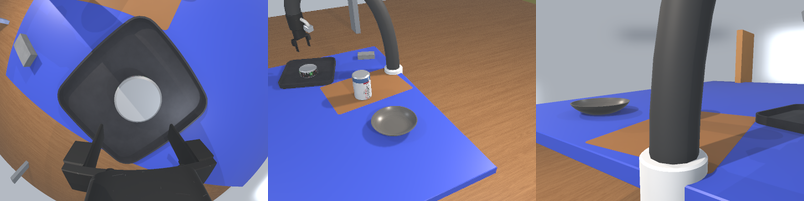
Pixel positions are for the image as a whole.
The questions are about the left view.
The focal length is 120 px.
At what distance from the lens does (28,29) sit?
17.5cm

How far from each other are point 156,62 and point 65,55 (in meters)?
0.193

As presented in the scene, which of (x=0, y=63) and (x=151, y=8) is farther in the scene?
(x=0, y=63)

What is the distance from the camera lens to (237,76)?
0.741 ft

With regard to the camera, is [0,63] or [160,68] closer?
[160,68]

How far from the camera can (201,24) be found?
0.192 meters

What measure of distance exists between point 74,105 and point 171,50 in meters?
0.238

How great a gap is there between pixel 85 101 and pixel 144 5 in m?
0.241

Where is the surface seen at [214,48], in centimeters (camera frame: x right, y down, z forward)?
(19.5, -12.1, 20.8)

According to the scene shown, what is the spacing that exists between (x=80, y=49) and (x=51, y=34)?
0.099m

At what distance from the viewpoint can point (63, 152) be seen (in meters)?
1.337

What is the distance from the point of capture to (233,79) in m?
0.229

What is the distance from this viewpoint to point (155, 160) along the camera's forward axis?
11.26 inches

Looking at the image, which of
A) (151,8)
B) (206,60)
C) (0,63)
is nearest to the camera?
(151,8)

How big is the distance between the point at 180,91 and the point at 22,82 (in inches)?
16.44

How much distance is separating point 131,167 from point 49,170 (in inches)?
64.16

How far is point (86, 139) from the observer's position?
26.3 cm

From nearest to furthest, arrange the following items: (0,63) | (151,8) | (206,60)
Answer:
(151,8) < (206,60) < (0,63)

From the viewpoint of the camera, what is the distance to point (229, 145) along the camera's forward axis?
0.290 metres

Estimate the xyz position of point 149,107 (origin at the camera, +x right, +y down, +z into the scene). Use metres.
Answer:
(0.027, 0.013, 0.202)

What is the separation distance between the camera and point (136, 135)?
0.841 feet

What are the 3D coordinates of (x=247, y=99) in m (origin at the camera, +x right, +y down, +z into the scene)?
(0.373, -0.001, 0.246)
